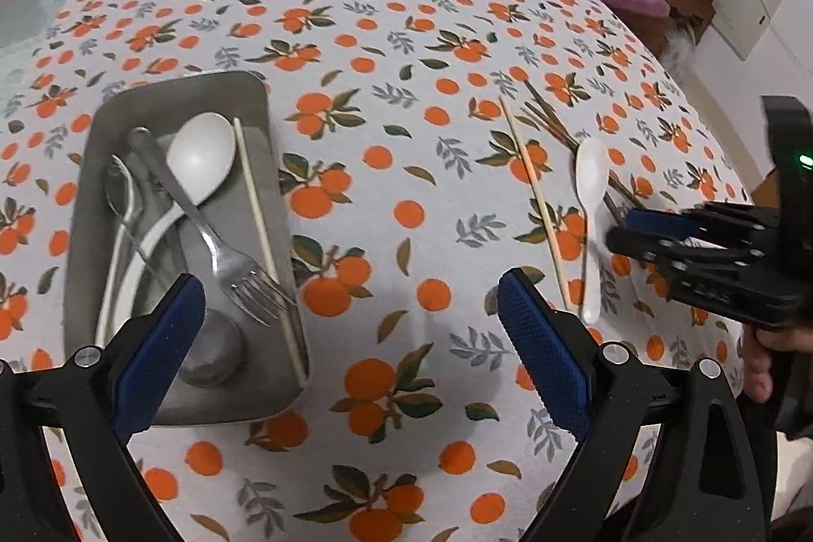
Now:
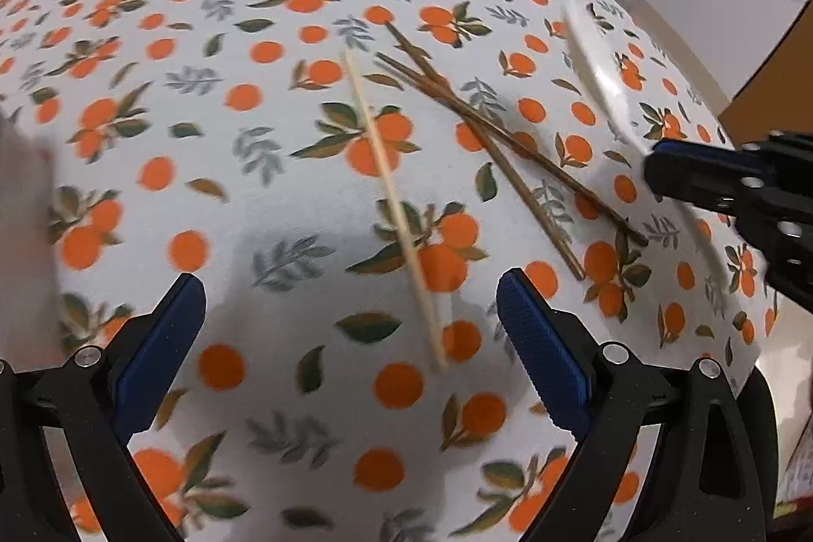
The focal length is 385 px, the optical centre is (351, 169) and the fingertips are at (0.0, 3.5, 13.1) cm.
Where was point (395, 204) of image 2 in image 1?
[541, 202]
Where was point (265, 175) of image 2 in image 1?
[459, 171]
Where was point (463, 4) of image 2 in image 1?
[572, 74]
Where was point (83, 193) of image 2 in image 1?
[310, 161]
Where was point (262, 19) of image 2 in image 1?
[439, 60]
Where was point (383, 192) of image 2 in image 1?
[533, 193]
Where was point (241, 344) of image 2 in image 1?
[448, 279]
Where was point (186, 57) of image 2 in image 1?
[386, 77]
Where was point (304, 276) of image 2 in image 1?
[489, 239]
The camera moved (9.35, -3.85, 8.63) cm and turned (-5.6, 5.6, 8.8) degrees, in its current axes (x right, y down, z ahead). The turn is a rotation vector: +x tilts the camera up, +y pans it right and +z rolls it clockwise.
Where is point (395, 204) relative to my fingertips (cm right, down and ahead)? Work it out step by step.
Match in image 1: (541, 202)
Lens distortion: too large to triangulate
Estimated depth ≈ 18.7 cm
Right of the camera = (x - centre x) × depth / focal length = (395 - 351) × 18.7 / 385 = 2.1 cm
Down from the camera = (y - centre y) × depth / focal length = (204 - 169) × 18.7 / 385 = 1.7 cm
From the fingertips = (right, down, depth) - fingertips = (2.1, 1.7, 18.7) - (0.0, 3.5, 13.1) = (2.1, -1.8, 5.6) cm
Between the fingers? no
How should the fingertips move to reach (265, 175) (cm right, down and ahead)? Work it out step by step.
Match in image 1: (459, 171)
Lens distortion: small
Corrected for the turn = (459, 171) rotated by (5.6, -5.6, -8.8) degrees = (416, 120)
Shift in x = 416 - 265 = 151 px
Pixels from centre = 416 - 351 = 65 px
Depth = (focal length × move right - pixels from centre × move ahead) / shift = (385 × 9.35 - 65 × 8.63) / 151 = (3599.75 - 560.95) / 151 = 3038.8 / 151 = 20.1 cm
Right of the camera = (x - centre x) × depth / focal length = (265 - 351) × 20.1 / 385 = -4.5 cm
Down from the camera = (y - centre y) × depth / focal length = (175 - 169) × 20.1 / 385 = 0.3 cm
From the fingertips = (right, down, depth) - fingertips = (-4.5, 0.3, 20.1) - (0.0, 3.5, 13.1) = (-4.5, -3.2, 7.0) cm
Between the fingers? no
